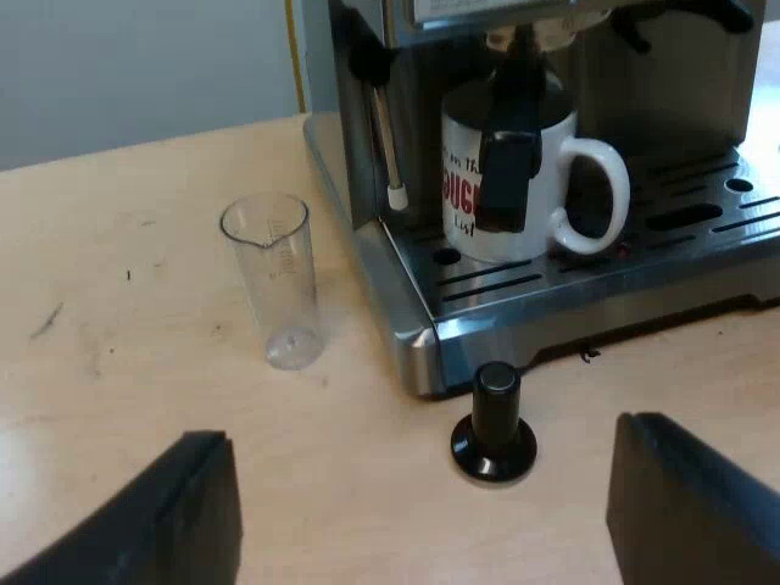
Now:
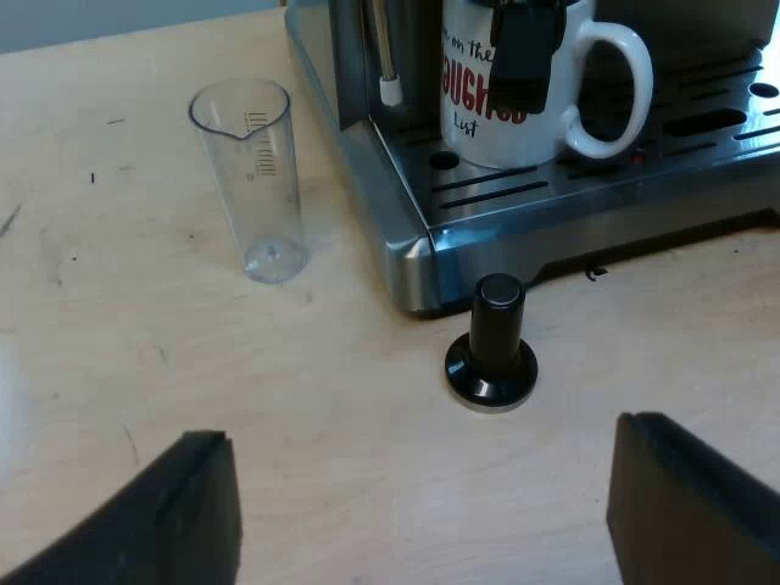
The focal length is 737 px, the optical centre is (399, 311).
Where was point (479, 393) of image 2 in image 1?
[482, 470]
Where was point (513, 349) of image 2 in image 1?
[512, 429]
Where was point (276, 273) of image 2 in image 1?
[295, 360]
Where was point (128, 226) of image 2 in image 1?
[161, 319]
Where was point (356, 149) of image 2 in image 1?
[367, 247]
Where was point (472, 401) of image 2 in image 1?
[476, 478]
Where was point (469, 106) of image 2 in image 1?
[467, 210]
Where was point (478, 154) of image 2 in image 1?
[477, 250]
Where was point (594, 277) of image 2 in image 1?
[588, 359]
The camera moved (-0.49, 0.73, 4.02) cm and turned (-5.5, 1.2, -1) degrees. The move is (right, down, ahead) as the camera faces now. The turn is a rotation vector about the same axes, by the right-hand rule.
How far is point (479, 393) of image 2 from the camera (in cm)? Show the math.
Match in image 1: (482, 470)
Lens distortion: small
With the camera's turn undone = (482, 470) rotated by (5.5, -1.2, 1) degrees = (463, 398)
Parallax in x = 463 - 479 = -16 px
Pixels from centre = 463 - 399 = 64 px
Depth = (focal length * move right - pixels from centre * move ahead) / parallax = (737 * (-0.49) - 64 * 4.02) / (-16) = (-361.13 - 257.28) / (-16) = -618.41 / (-16) = 38.7 cm
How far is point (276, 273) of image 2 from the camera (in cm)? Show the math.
Match in image 1: (295, 360)
Lens distortion: small
With the camera's turn undone = (295, 360) rotated by (5.5, -1.2, 1) degrees = (279, 287)
Parallax in y = 287 - 273 = 14 px
Pixels from centre = 287 - 311 = -24 px
Depth = (focal length * move down - pixels from centre * move ahead) / parallax = (737 * 0.73 - (-24) * 4.02) / 14 = (538.01 - (-96.48)) / 14 = 634.49 / 14 = 45.3 cm
